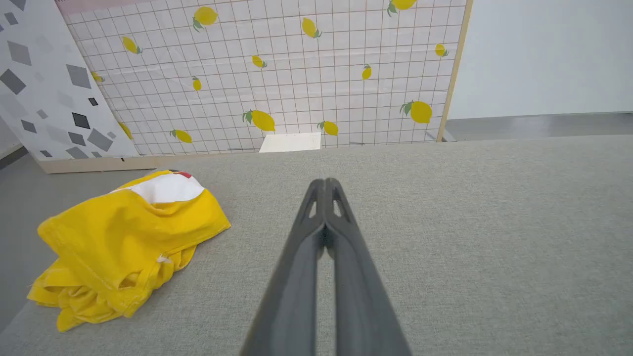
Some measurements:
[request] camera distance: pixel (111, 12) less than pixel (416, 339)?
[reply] no
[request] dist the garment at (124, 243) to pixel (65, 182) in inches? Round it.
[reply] 52 in
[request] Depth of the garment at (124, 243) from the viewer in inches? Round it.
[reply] 8 in
